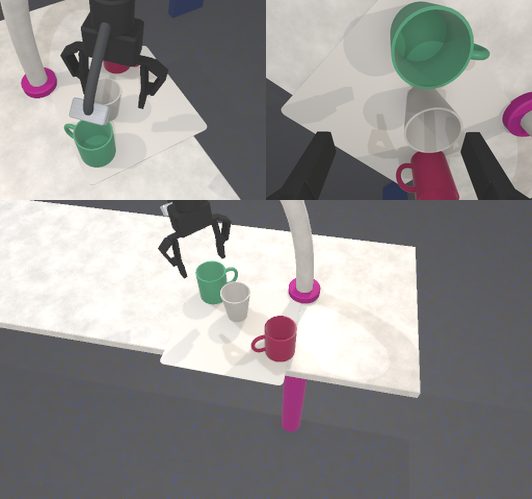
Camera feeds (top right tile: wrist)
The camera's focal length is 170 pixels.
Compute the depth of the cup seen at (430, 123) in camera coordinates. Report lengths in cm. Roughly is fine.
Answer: 28
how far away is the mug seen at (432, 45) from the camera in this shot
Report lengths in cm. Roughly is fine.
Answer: 25
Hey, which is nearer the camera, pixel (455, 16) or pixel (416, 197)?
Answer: pixel (455, 16)
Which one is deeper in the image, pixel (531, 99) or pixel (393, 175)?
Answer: pixel (393, 175)
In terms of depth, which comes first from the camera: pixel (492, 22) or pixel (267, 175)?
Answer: pixel (492, 22)
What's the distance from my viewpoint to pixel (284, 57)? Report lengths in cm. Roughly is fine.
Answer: 25
